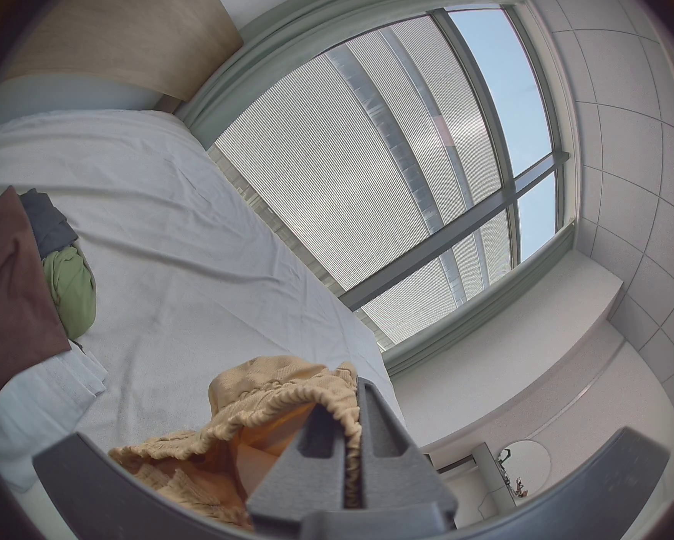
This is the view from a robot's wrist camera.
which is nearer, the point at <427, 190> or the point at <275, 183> The point at <275, 183>.
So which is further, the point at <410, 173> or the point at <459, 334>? The point at <459, 334>.
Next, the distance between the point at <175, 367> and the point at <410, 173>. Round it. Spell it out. One hundred forty-two centimetres.
